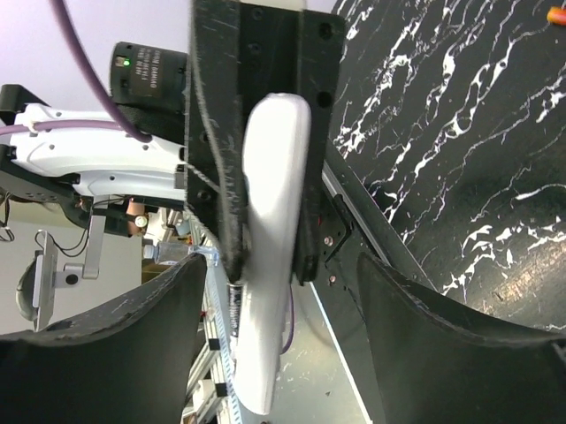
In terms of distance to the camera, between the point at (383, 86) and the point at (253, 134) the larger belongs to the point at (383, 86).
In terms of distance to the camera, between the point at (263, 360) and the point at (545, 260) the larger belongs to the point at (545, 260).
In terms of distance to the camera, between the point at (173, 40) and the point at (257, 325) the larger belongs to the point at (173, 40).
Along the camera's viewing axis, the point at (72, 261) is 77.1 centimeters out.
